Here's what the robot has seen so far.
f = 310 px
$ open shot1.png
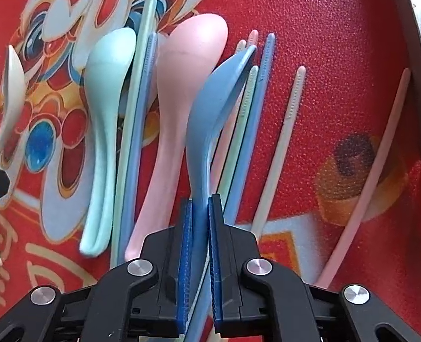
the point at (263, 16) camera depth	16.0 centimetres
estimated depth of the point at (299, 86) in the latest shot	14.4 centimetres
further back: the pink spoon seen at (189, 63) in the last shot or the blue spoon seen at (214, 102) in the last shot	the pink spoon
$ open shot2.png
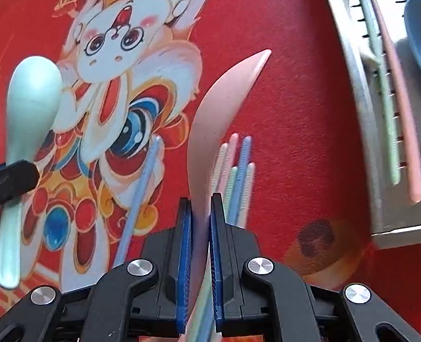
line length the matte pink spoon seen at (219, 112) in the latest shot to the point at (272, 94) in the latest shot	9.9 centimetres
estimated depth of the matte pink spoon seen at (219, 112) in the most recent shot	11.5 centimetres
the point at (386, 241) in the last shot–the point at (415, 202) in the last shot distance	4.9 centimetres
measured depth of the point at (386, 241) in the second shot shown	11.5 centimetres
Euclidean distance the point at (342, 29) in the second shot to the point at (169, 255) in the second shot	14.8 centimetres
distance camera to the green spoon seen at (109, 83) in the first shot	16.9 centimetres
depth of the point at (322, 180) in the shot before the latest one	14.0 centimetres
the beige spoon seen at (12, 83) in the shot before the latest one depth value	15.6 centimetres
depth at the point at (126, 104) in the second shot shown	25.0 centimetres
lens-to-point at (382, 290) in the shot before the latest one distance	12.2 centimetres
